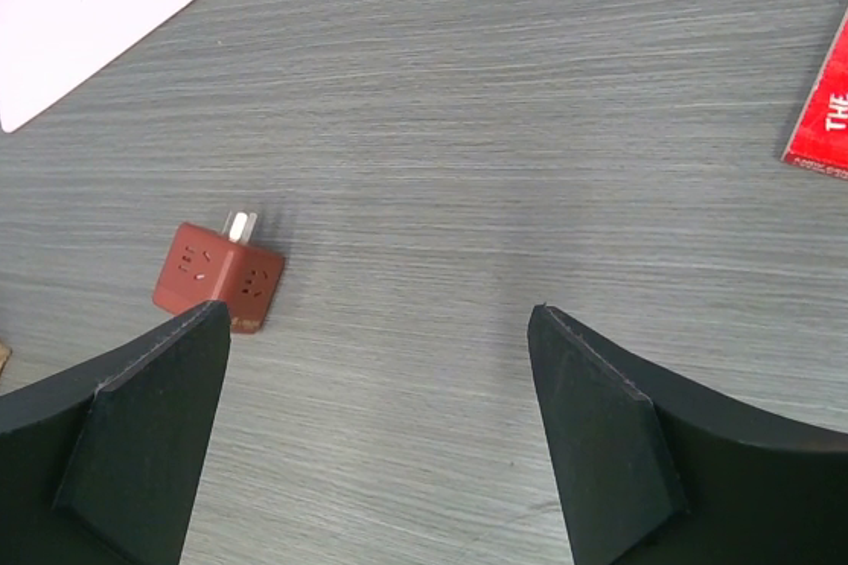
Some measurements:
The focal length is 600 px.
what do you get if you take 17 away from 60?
60 minus 17 is 43.
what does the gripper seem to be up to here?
probably getting ready to pick something up off the table
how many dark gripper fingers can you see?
there are two dark gripper fingers.
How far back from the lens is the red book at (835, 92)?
Looks like 11.4 inches.
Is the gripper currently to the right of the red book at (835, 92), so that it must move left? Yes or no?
No
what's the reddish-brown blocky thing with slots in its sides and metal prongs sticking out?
a plug adapter
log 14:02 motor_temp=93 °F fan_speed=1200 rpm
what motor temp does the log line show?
93 °F
